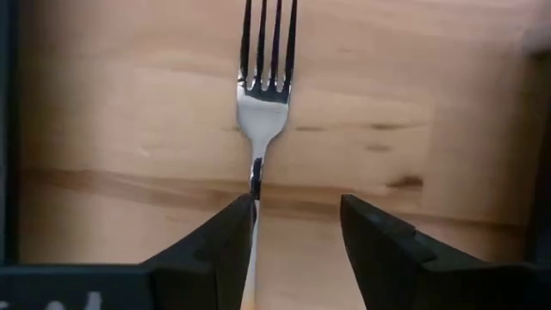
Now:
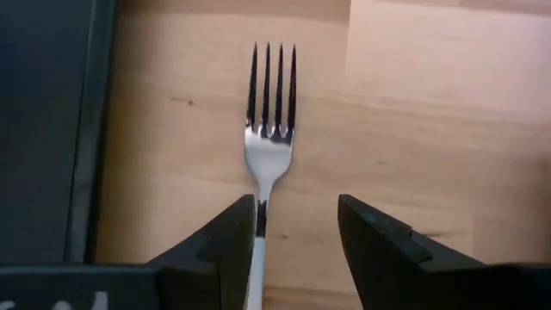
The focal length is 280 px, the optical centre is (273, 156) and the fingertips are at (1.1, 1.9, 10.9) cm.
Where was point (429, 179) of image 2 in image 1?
[390, 68]
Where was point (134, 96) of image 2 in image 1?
out of view
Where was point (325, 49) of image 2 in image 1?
out of view
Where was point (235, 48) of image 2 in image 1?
out of view
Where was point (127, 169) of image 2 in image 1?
[47, 59]
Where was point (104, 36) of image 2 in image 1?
out of view
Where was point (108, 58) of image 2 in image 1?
out of view
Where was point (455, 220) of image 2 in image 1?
[415, 112]
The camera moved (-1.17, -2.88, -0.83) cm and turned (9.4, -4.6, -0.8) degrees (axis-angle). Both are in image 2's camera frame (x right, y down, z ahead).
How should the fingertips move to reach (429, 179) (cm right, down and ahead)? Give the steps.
Match in image 1: (390, 68)
Lens distortion: small
Without the rotation = (390, 68) rotated by (-9.4, 4.6, 0.8) degrees = (413, 116)
Disparity in y = 116 − 179 = -63 px
Pixels from centre = 116 − 156 = -40 px
Depth = (focal length × move down − pixels from centre × move ahead) / disparity = (280 × (-2.88) − (-40) × (-0.83)) / (-63) = (-806.4 − 33.2) / (-63) = -839.6 / (-63) = 13.3 cm
Right of the camera = (x − centre x) × depth / focal length = (429 − 273) × 13.3 / 280 = 7.4 cm
Down from the camera = (y − centre y) × depth / focal length = (179 − 156) × 13.3 / 280 = 1.1 cm
Offset = (right, down, depth) − fingertips = (7.4, 1.1, 13.3) − (1.1, 1.9, 10.9) = (6.3, -0.8, 2.4) cm
Between the fingers? no
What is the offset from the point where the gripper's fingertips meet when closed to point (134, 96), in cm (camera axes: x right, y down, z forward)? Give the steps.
Match in image 1: out of view, so can't triangulate
Depth by eye ≈ 13.8 cm
Right of the camera = (x − centre x) × depth / focal length = (134 − 273) × 13.8 / 280 = -6.9 cm
Down from the camera = (y − centre y) × depth / focal length = (96 − 156) × 13.8 / 280 = -3.0 cm
Offset = (right, down, depth) − fingertips = (-6.9, -3.0, 13.8) − (1.1, 1.9, 10.9) = (-8.0, -4.9, 2.9) cm
Between the fingers? no
